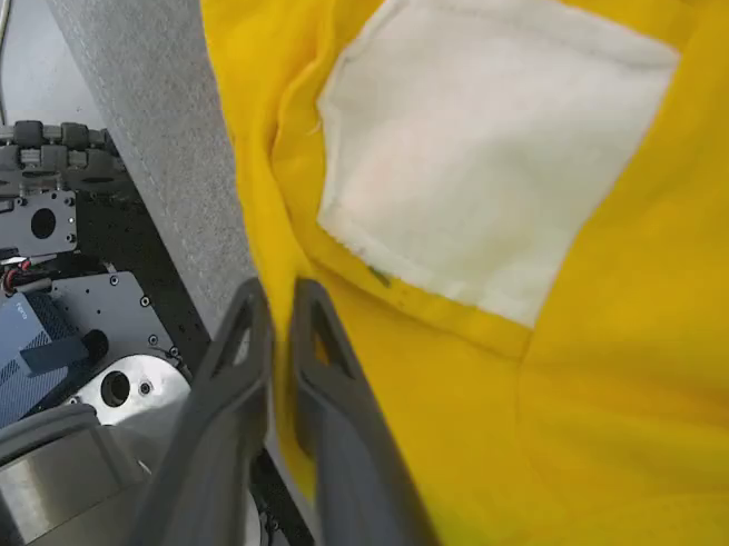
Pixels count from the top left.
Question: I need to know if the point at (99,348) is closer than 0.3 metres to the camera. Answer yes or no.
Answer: No

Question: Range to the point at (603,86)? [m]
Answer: 0.111 metres

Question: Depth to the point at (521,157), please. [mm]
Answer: 115 millimetres

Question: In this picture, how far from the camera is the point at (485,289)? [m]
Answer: 0.122 metres

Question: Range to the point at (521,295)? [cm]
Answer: 12.1 centimetres

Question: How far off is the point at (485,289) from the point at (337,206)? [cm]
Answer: 3.7 centimetres

